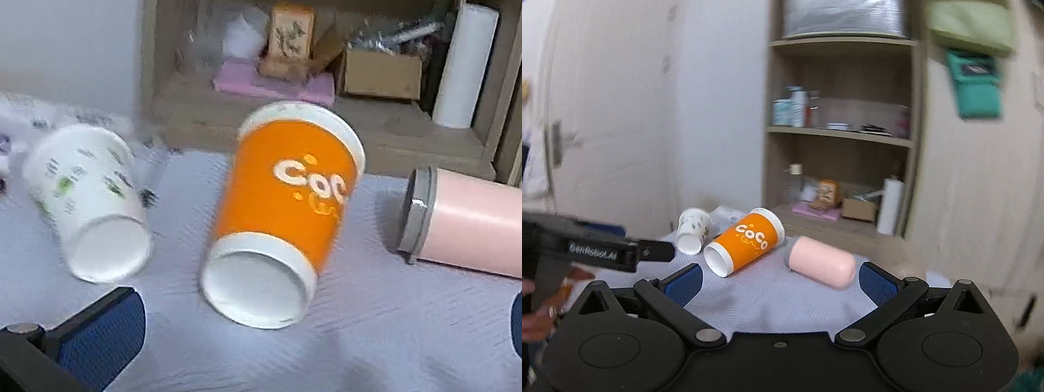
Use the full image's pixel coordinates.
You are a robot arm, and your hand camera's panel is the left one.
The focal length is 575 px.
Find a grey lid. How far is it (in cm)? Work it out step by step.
Pixel: (420, 213)
Endpoints: (407, 256), (425, 167)
Span in the image = sqrt((425 - 407)^2 + (256 - 167)^2) = 91 px
Actual span ≈ 6.1 cm
Distance = focal length * actual span / span in the image = 575 * 6.1 / 91 = 38.5 cm
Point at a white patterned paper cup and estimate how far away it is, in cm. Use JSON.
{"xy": [89, 200], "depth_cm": 30.0}
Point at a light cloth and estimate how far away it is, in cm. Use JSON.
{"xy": [315, 377], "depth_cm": 28.5}
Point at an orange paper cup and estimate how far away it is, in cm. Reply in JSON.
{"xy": [284, 209], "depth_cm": 30.7}
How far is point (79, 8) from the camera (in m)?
1.01
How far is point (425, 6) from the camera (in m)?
0.95
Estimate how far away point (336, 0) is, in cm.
94.9
